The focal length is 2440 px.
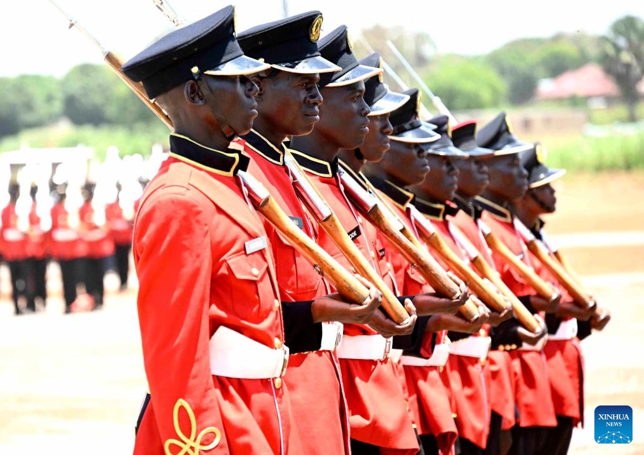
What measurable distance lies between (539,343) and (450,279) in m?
3.92

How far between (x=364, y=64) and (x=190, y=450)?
191 inches

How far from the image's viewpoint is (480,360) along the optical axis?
1270 centimetres

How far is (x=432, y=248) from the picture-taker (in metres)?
11.6

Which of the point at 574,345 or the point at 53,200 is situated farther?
the point at 53,200

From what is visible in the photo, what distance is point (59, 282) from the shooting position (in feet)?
167

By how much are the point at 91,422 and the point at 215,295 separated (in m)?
13.0

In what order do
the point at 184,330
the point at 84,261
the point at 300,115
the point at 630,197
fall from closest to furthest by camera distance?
the point at 184,330, the point at 300,115, the point at 84,261, the point at 630,197

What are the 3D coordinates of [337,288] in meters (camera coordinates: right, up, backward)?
(0.05, -0.19, -7.81)

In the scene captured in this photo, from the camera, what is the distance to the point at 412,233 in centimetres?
1071

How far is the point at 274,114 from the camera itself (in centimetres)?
876

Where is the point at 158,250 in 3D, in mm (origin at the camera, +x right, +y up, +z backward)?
(-460, -63, -6852)

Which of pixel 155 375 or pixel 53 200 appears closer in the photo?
pixel 155 375

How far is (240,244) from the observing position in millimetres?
7145

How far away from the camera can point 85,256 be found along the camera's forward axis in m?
37.0

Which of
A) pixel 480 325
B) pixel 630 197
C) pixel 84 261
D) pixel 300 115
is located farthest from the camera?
pixel 630 197

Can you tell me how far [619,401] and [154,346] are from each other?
13683 millimetres

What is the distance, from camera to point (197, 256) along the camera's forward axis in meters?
6.87

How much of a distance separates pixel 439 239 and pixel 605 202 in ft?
212

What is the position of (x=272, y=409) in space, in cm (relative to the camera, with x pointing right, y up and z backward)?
(-15, -54, -719)

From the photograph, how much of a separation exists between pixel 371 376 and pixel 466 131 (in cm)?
480

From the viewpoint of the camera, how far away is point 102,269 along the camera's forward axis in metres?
37.3

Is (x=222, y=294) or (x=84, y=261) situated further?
(x=84, y=261)
